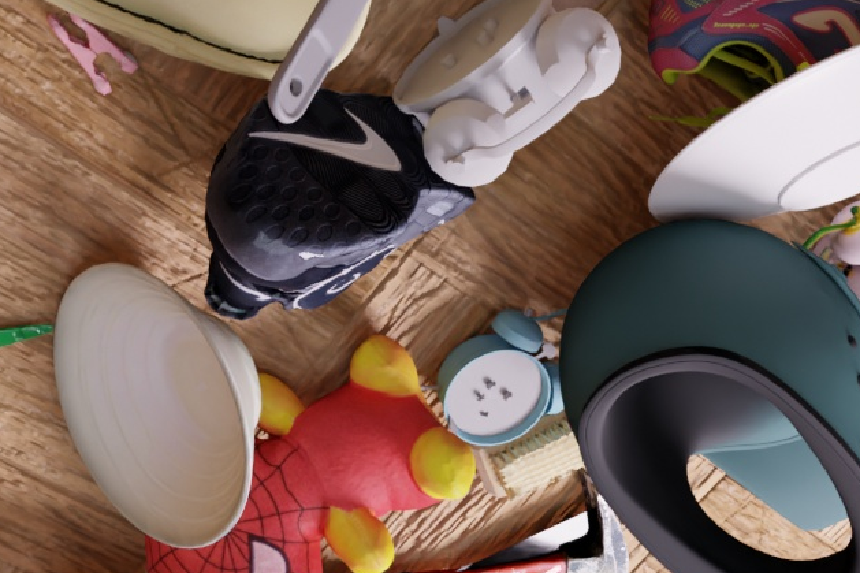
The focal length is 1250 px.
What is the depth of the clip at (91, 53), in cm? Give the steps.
Edge pixels: (50, 14), (109, 94)
True size ≈ 5.6 cm
Size in pixels = √((109 − 50)² + (94 − 14)²) = 99 px
Distance from the camera = focal length × true size / size in pixels = 1250 × 5.6 / 99 = 70.7 cm
